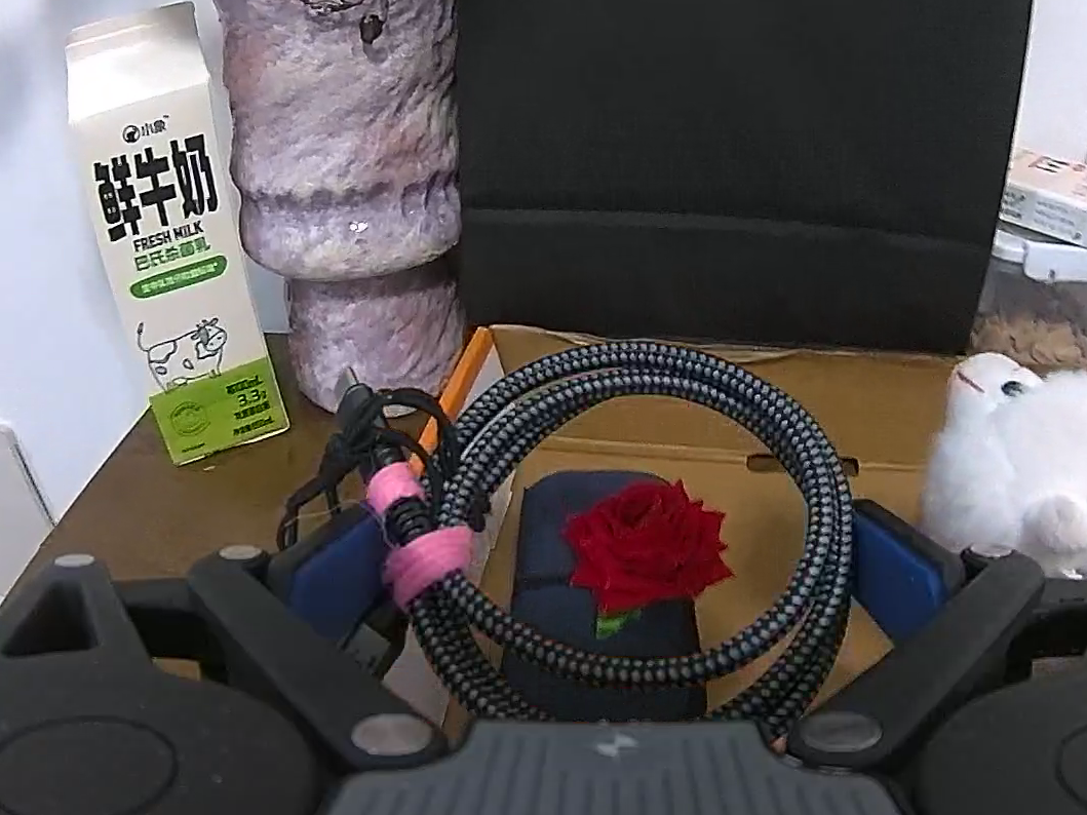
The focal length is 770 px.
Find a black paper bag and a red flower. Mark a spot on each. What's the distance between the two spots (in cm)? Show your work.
Black paper bag: at (744, 14), depth ≈ 29.8 cm
Red flower: at (648, 543), depth ≈ 25.4 cm
Gap across the image ≈ 20.8 cm
Depth gap = 29.8 - 25.4 = 4.4 cm
Distance = sqrt(gap across the image^2 + depth gap^2) = sqrt(20.8^2 + 4.4^2) = 21.3 cm
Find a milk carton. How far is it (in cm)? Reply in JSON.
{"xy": [140, 89], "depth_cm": 28.6}
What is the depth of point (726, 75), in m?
0.311
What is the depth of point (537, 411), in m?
0.154
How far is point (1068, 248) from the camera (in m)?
0.332
